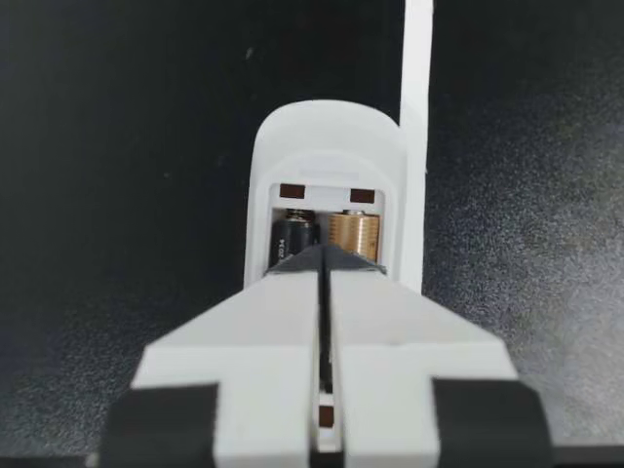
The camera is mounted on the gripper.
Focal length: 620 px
How far from pixel (592, 164) is the black battery at pixel (293, 235)?
(A) 0.147 m
(B) 0.097 m
Answer:
B
Distance, pixel (520, 233) to pixel (211, 159)?
(A) 0.100 m
(B) 0.218 m
Answer:
A
the depth at the black battery at pixel (293, 235)?
(A) 0.177 m
(B) 0.038 m
(C) 0.063 m
(D) 0.106 m
Answer:
A
Estimate the distance from the camera to pixel (525, 320).
(A) 0.306 m
(B) 0.194 m
Answer:
B
